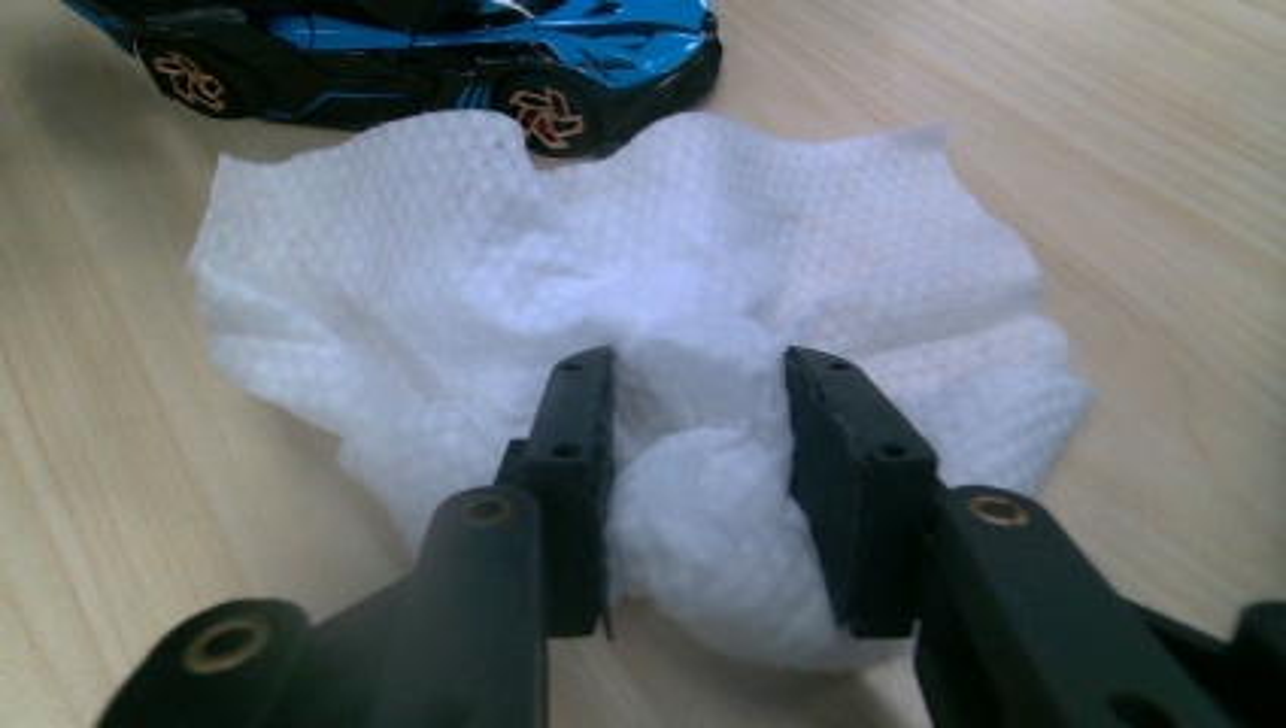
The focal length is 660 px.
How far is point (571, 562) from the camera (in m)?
0.073
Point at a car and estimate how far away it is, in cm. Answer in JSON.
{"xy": [586, 68], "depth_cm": 13.9}
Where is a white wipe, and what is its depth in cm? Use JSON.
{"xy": [414, 265], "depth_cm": 10.8}
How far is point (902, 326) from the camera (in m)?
0.104
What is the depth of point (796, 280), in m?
0.114
